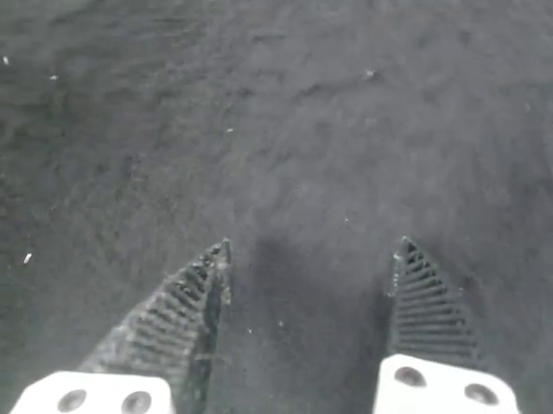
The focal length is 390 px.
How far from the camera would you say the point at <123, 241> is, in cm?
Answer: 13.5
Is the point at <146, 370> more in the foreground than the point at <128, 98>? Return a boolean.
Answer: True
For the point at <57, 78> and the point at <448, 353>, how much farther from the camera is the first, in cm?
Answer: 4.6
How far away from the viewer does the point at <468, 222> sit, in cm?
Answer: 14.0
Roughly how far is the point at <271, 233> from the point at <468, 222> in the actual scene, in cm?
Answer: 7.0
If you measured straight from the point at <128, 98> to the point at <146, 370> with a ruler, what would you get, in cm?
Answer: 9.0
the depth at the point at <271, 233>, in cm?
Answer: 13.7
